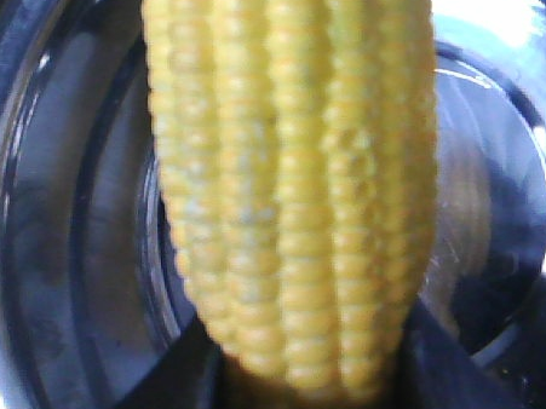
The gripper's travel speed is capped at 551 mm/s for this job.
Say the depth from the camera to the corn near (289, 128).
0.07 meters
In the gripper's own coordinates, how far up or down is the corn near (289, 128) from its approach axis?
0.05 meters up
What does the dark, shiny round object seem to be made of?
Shiny metal, by its look
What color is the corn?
The corn is yellow.
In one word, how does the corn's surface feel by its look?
Bumpy
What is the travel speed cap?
551 mm/s
